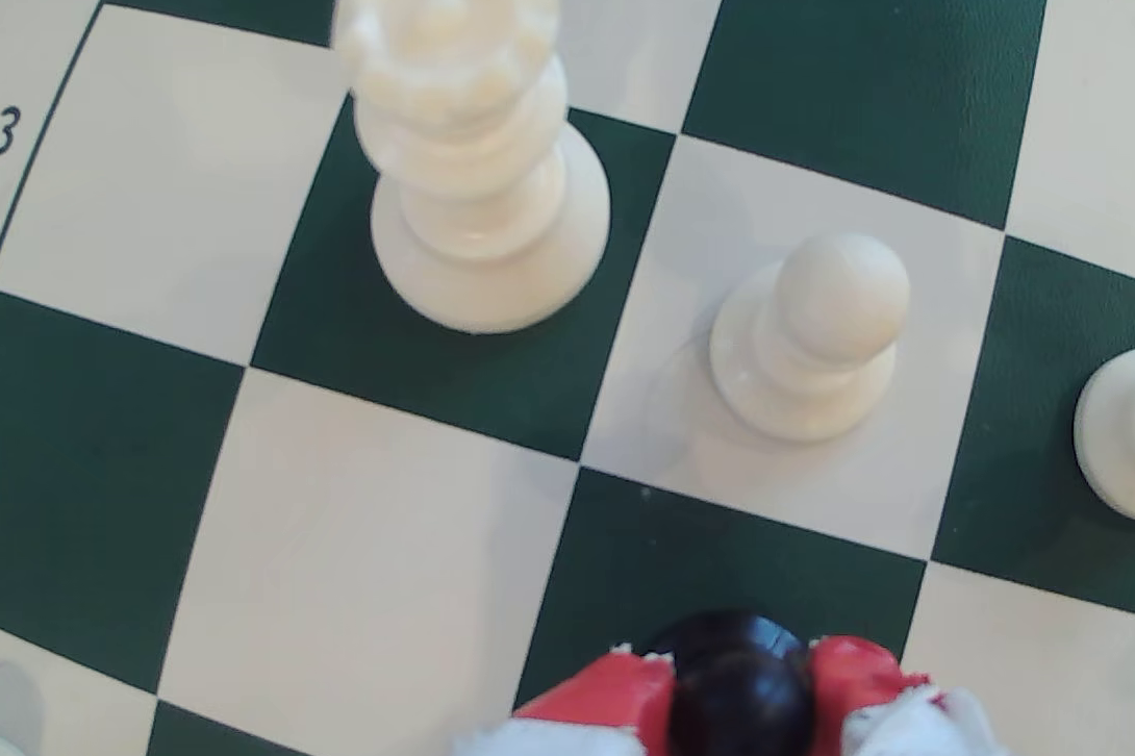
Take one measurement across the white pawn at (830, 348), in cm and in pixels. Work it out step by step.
True span ≈ 1.8 cm
Edges: (755, 273), (879, 397)
Span in the image = sqrt((879 - 755)^2 + (397 - 273)^2) = 175 px
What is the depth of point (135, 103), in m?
0.133
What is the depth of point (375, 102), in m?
0.085
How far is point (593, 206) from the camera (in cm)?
12.8
